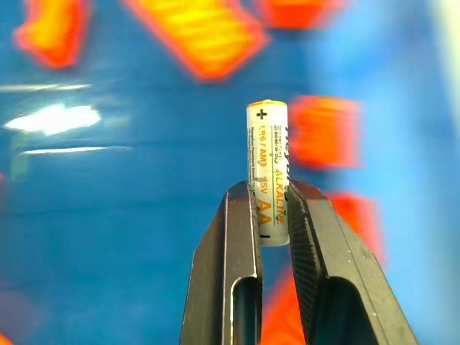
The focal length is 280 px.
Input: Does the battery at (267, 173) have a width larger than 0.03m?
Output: no
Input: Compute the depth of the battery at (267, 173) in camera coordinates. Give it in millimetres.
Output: Looks like 90mm.
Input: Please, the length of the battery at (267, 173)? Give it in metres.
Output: Maybe 0.047m.
